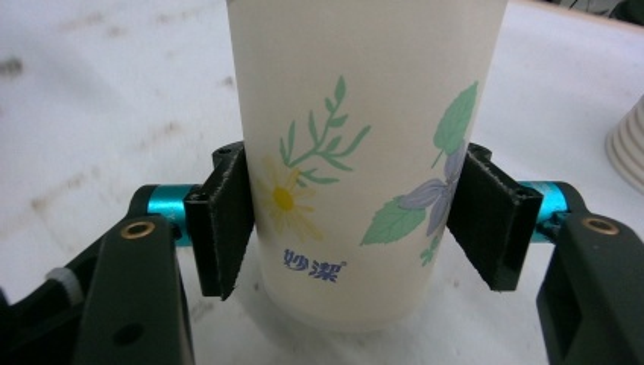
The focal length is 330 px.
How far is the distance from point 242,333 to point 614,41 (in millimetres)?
312

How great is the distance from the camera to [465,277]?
123mm

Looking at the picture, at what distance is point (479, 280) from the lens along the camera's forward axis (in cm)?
12.3

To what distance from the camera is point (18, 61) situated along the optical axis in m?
0.230

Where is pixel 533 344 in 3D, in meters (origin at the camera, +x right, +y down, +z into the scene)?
(0.070, 0.054, 0.108)

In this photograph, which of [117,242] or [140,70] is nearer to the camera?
[117,242]

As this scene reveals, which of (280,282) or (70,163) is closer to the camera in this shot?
(280,282)

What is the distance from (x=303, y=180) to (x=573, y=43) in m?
0.273

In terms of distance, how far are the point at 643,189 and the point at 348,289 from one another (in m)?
0.155

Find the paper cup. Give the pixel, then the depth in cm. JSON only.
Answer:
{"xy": [357, 152], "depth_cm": 6.3}

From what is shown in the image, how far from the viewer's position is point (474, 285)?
122mm

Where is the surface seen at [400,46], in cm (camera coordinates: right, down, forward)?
(1.3, -2.2, 5.4)

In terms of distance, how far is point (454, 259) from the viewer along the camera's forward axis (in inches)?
5.05

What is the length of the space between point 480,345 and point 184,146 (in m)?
0.157

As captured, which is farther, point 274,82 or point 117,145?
point 117,145

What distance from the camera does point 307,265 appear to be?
82 mm

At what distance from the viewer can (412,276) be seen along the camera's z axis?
87mm

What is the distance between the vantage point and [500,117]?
0.606 feet
